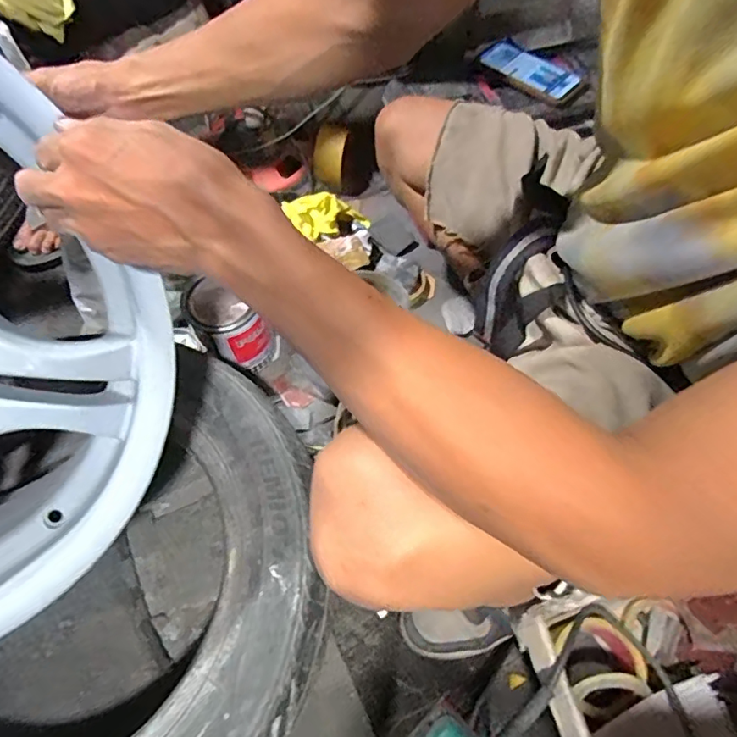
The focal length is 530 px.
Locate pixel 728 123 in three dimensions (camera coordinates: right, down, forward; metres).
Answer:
(0.154, -0.105, 0.226)

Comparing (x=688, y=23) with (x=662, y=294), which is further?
(x=662, y=294)

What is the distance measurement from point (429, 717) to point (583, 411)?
1.448 ft

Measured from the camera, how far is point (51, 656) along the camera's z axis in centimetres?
61.1

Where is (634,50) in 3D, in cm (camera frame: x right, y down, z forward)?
(13.3, -15.9, 26.4)

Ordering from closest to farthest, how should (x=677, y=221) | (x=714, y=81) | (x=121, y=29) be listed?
(x=714, y=81) < (x=677, y=221) < (x=121, y=29)

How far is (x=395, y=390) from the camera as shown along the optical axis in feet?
0.807

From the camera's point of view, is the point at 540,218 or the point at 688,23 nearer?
the point at 688,23

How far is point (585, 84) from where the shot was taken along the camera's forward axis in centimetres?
78.9

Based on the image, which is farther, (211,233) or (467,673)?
(467,673)

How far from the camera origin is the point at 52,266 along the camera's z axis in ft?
2.879

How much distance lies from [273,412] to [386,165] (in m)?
0.357

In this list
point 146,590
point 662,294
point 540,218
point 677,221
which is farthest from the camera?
point 146,590

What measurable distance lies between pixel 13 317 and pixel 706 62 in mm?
923

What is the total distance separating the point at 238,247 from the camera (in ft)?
0.892

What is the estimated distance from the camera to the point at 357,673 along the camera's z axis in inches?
23.89

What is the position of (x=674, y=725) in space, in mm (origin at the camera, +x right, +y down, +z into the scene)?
(304, 354, 525)

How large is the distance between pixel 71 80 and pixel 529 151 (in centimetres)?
45.8

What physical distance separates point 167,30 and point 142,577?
2.799ft

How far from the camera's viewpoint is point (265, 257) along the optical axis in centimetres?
26.9

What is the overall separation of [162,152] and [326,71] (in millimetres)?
203

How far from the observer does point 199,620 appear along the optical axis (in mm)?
627

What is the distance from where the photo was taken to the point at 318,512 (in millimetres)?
281
